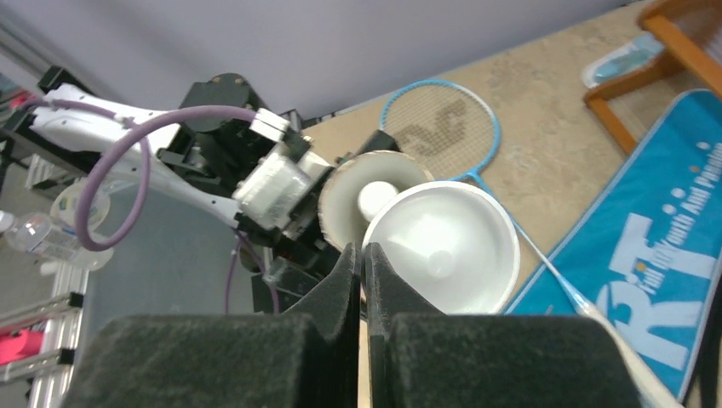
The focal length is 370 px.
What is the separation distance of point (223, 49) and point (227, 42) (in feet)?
0.06

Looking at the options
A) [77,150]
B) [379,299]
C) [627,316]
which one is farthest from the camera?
[627,316]

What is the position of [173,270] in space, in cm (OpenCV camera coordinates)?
(-37.5, 11.7, 70.8)

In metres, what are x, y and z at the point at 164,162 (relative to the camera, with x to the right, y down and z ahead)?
(-0.199, -0.047, 0.360)

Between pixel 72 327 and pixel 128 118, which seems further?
pixel 72 327

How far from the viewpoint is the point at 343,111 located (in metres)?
0.79

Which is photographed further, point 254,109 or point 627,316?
point 627,316

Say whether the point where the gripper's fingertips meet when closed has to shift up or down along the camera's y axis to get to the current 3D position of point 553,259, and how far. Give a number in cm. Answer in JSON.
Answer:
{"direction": "down", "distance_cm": 5.5}

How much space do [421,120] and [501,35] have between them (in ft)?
0.79

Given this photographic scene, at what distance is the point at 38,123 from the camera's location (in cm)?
39.0

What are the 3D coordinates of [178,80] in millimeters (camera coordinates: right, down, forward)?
(-350, -240, 677)

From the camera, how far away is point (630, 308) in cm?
46.9

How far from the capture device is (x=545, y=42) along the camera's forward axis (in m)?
0.70

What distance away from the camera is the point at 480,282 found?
16.1 cm

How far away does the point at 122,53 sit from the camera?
23.98 inches

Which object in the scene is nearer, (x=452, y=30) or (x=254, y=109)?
(x=254, y=109)

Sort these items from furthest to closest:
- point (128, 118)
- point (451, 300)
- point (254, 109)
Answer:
point (128, 118), point (254, 109), point (451, 300)

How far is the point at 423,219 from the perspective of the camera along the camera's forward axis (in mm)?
160

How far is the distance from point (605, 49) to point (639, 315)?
469mm

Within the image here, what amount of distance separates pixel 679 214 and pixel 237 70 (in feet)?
2.40

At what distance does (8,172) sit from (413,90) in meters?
1.17

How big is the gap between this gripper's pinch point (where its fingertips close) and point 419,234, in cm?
2.6

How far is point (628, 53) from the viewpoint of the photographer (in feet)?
2.05

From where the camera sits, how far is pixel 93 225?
80.5 cm

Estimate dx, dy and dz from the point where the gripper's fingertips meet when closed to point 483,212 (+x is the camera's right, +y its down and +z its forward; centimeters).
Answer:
(5.1, -1.4, 1.0)

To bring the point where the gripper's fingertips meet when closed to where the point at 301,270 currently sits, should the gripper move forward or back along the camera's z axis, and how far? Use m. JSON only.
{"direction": "forward", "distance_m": 0.124}

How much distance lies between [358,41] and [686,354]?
66.9cm
